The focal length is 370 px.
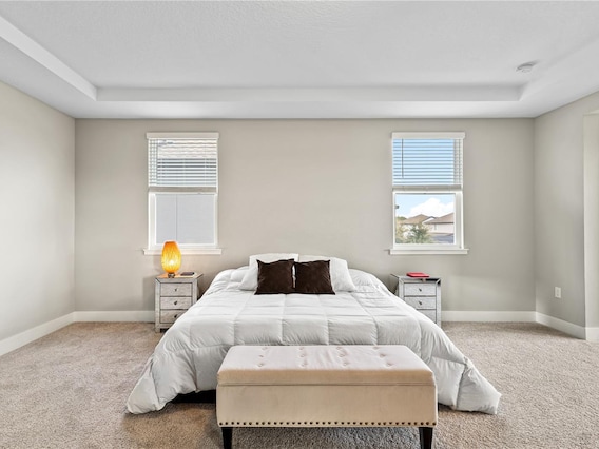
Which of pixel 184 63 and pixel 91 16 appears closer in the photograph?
pixel 91 16

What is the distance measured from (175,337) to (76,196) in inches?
123

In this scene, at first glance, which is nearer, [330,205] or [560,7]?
[560,7]

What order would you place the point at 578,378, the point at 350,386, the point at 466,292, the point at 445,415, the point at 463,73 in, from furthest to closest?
the point at 466,292 → the point at 463,73 → the point at 578,378 → the point at 445,415 → the point at 350,386

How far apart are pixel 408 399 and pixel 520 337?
2.70m

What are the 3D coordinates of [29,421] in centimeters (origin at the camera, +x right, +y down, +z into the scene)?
(-171, 125, 235)

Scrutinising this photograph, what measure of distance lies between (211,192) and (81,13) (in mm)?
2388

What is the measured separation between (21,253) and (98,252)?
3.02 ft

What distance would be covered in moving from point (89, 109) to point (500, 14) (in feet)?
13.8

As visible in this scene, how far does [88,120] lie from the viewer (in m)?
4.70

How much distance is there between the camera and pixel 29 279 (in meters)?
3.95

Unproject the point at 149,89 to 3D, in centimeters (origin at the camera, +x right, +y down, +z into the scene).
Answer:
(-163, -147, 403)

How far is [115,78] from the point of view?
12.3ft

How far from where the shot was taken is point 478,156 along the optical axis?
4.68 m

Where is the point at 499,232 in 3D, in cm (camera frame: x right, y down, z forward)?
(254, 10, 466)

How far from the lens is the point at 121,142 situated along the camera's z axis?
4.70 meters

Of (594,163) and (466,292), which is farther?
(466,292)

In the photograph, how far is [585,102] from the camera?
3.91 metres

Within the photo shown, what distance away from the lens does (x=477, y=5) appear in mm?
2506

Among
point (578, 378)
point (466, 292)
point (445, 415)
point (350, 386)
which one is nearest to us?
point (350, 386)

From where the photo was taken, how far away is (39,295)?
13.5 feet

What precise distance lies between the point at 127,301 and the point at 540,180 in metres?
5.39

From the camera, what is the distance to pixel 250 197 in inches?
184
